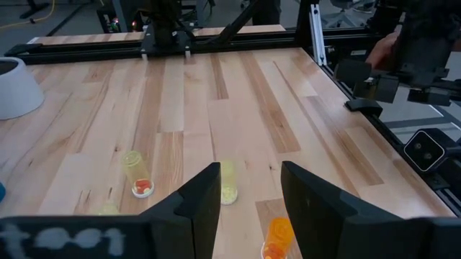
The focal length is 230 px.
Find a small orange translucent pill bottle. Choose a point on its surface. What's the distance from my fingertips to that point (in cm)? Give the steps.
Where the fingertips would meet: pixel (253, 172), depth ≈ 11.0 cm
Small orange translucent pill bottle: pixel (138, 175), depth ≈ 27.4 cm
Ahead = object depth - fingertip depth = 27.4 - 11.0 = 16.4 cm
Right of the fingertips ≈ -12.0 cm
Down from the fingertips ≈ 3.3 cm
Straight-line distance = √(ahead² + right² + down²) = √(16.4² + (-12.0)² + 3.3²) = 20.6 cm
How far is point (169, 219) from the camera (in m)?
0.058
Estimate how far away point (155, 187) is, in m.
0.303
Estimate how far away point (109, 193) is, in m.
0.295
